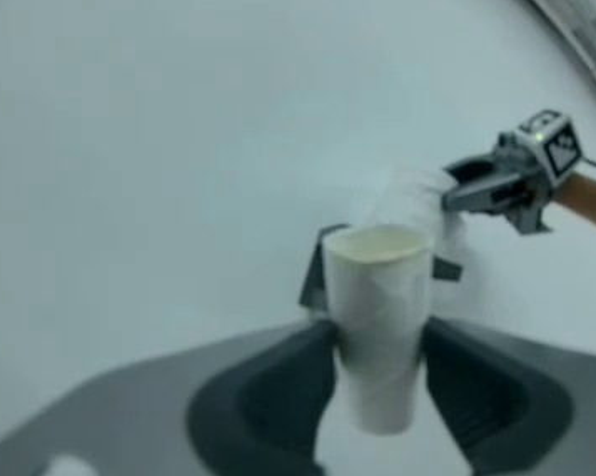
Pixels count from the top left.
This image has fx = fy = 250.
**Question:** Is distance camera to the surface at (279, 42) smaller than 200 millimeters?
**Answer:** no

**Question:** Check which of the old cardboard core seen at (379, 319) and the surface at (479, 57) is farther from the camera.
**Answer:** surface at (479, 57)

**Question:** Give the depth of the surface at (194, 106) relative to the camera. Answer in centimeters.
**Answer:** 29.7

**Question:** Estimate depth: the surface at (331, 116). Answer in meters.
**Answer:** 0.330

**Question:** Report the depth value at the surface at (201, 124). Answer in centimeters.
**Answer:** 29.9

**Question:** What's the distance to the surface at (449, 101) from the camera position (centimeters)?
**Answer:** 37.5

